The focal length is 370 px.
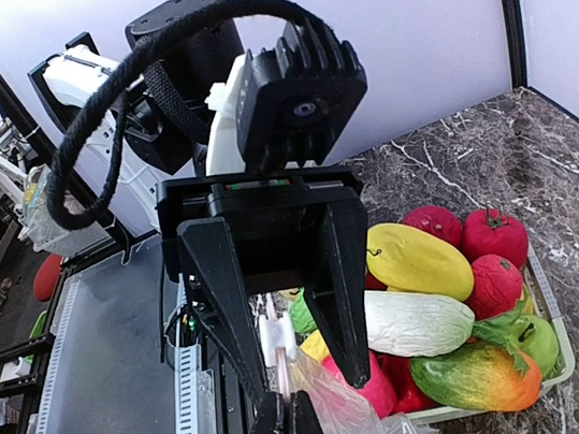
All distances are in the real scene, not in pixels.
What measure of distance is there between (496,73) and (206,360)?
829 mm

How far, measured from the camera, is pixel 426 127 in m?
0.705

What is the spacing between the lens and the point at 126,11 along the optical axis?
1.714 feet

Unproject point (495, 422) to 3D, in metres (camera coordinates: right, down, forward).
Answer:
(0.224, 0.221, 0.312)

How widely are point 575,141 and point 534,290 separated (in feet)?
1.253

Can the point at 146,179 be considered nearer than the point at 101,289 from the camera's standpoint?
Yes

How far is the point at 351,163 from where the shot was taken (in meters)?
0.718

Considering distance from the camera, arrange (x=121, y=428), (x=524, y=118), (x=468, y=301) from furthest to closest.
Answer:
1. (x=524, y=118)
2. (x=121, y=428)
3. (x=468, y=301)

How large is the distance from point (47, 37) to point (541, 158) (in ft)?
2.952

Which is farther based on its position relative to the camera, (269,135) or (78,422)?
(78,422)

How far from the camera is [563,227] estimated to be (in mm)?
429

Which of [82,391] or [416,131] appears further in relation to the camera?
[416,131]

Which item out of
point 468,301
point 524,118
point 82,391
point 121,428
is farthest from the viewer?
point 524,118

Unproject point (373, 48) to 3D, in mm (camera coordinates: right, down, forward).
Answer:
(160, -320, 639)

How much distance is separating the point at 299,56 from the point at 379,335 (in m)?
0.245

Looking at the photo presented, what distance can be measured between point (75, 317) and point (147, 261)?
22.8cm

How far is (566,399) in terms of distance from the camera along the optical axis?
28.8 centimetres

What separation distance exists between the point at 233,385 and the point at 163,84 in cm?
42.0

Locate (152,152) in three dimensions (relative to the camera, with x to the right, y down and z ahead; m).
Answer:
(-0.104, -0.050, 0.264)

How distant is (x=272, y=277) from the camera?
7.59 inches

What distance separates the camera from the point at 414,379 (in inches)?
11.49

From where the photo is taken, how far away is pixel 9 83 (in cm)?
54.1

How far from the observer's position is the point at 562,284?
1.242 feet
